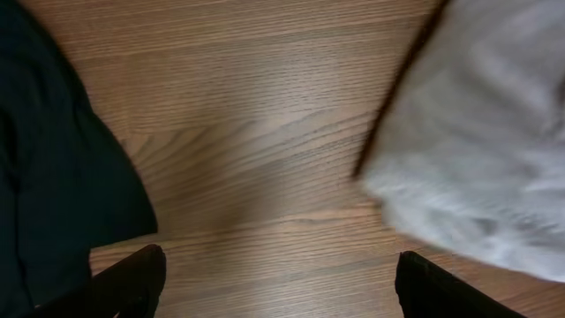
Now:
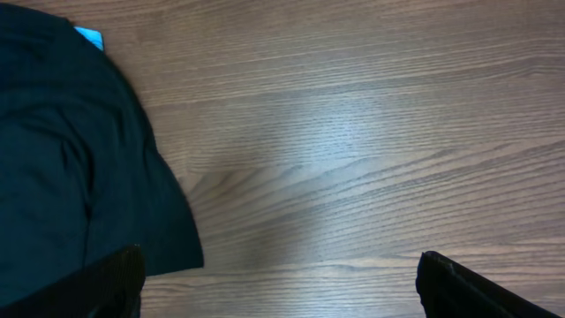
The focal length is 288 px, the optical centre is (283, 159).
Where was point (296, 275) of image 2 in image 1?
[256, 232]
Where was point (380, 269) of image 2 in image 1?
[339, 221]
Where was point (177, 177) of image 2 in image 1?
[120, 139]
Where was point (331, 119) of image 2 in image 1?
[284, 70]
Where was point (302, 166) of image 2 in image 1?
[256, 121]
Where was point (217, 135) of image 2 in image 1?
[161, 91]
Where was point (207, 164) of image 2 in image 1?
[153, 124]
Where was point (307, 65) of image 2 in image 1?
[256, 11]
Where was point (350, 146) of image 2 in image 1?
[305, 98]
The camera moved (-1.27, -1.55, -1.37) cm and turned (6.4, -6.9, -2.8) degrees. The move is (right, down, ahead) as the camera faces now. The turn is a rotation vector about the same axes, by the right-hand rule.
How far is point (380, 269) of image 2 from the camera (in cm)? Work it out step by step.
Same point in image 1: (339, 221)
Lens distortion: small
Without the rotation = (339, 221) rotated by (-6.4, 6.9, 2.8) degrees = (374, 262)
Shift in y = 262 - 269 = -7 px, too small to triangulate
Depth ≈ 34.6 cm
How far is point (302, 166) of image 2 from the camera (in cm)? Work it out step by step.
Same point in image 1: (256, 121)
Lens distortion: small
Without the rotation = (256, 121) rotated by (-6.4, 6.9, 2.8) degrees = (292, 153)
Shift in y = 153 - 166 = -13 px
Pixels from centre = 153 - 159 = -6 px
Depth = (focal length * move down - pixels from centre * move ahead) / shift = (288 * (-1.55) - (-6) * (-1.37)) / (-13) = (-446.4 - 8.22) / (-13) = -454.62 / (-13) = 35.0 cm
